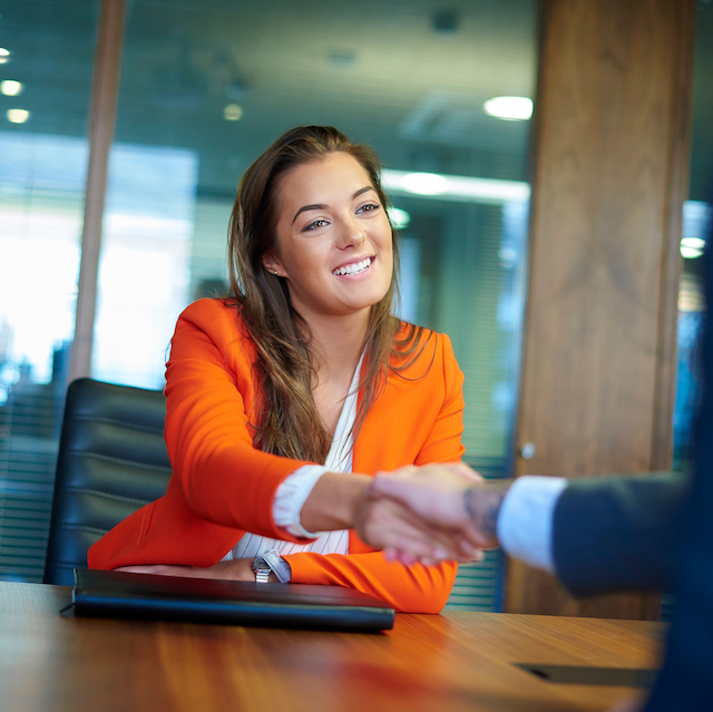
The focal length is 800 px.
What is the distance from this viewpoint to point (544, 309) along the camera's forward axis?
2.98 meters

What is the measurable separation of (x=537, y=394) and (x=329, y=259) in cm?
154

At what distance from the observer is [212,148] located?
288 cm

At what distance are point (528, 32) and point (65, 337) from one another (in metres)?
2.07

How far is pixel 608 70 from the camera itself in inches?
120

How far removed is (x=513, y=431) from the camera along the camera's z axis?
2965 mm

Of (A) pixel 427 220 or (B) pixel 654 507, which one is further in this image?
(A) pixel 427 220

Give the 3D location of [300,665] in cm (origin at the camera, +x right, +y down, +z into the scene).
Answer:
(-5, 29, 76)

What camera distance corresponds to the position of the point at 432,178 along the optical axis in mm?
3023

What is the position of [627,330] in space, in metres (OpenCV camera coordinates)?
(1.02, -0.10, 3.02)

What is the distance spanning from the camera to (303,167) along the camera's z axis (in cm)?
170

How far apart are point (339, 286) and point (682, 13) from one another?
2.28 meters

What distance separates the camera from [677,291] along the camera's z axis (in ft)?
10.0

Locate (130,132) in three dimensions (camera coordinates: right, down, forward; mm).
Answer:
(-797, -792, 2828)

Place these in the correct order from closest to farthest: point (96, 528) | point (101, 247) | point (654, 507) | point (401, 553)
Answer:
point (654, 507)
point (401, 553)
point (96, 528)
point (101, 247)

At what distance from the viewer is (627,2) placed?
3.08 m

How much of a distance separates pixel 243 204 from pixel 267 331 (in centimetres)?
36

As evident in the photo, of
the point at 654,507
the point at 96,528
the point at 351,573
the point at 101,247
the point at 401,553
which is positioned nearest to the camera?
the point at 654,507

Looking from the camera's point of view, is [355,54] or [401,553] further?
[355,54]

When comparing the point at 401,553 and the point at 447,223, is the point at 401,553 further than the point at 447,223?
No

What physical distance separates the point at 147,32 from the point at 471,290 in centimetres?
149

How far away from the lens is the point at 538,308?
297 centimetres

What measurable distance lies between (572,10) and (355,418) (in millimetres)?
2238
